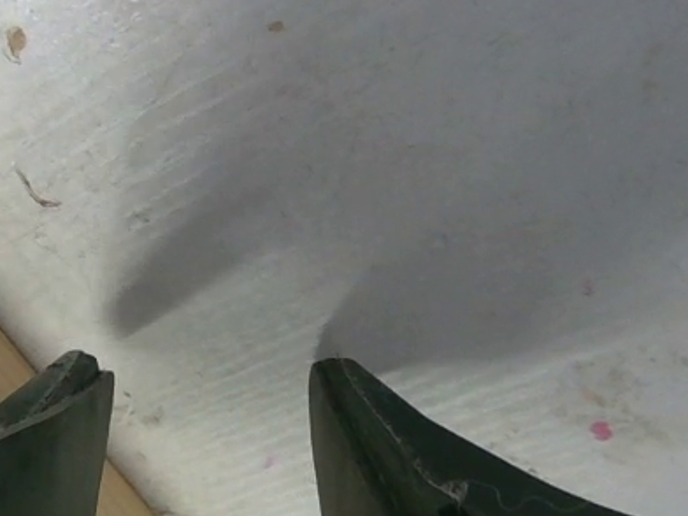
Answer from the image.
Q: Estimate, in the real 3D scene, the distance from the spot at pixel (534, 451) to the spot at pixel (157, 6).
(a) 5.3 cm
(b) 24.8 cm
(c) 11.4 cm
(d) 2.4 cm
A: (c) 11.4 cm
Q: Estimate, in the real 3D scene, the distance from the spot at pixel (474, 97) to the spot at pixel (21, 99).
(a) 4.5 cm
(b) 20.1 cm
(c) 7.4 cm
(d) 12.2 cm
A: (c) 7.4 cm
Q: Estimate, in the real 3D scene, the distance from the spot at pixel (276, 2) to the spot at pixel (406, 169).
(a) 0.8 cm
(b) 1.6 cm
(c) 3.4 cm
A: (c) 3.4 cm
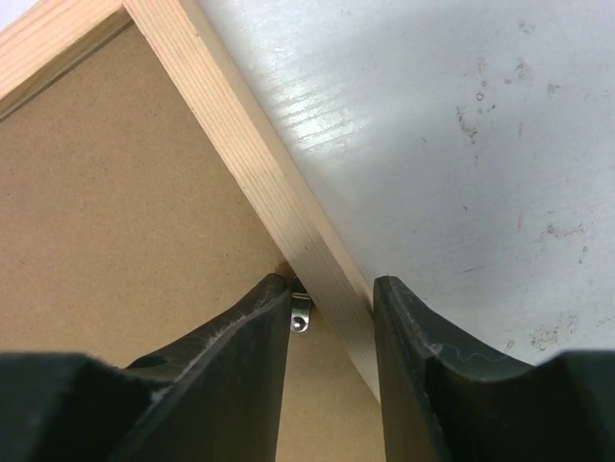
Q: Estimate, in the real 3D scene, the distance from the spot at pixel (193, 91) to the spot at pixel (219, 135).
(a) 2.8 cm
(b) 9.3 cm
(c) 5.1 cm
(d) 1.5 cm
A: (d) 1.5 cm
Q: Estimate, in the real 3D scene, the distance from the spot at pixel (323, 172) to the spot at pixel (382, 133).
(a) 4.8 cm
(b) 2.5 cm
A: (b) 2.5 cm
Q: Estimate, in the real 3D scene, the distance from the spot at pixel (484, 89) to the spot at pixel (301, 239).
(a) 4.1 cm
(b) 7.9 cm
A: (b) 7.9 cm
